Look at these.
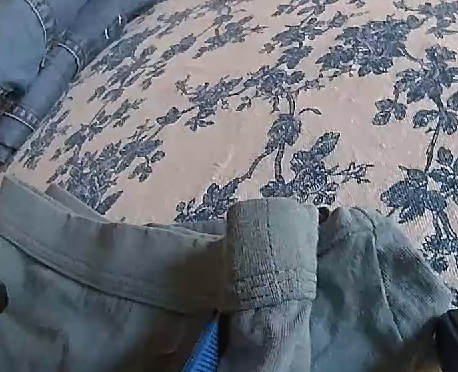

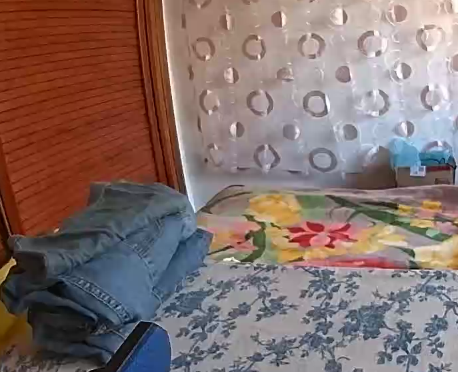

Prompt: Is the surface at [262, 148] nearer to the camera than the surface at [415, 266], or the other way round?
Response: surface at [415, 266]

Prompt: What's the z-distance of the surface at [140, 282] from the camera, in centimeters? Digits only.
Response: 41.9

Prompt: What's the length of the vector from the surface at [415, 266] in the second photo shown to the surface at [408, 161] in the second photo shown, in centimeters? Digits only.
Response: 112.7

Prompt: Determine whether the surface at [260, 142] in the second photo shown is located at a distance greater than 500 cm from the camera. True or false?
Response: false

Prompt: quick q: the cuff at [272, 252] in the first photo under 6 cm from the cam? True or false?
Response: false

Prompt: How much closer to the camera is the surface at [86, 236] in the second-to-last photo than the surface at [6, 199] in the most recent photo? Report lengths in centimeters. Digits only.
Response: 75.2

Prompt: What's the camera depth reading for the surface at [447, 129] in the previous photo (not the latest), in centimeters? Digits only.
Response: 16.3

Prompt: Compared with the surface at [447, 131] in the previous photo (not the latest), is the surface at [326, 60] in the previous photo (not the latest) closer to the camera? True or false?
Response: false

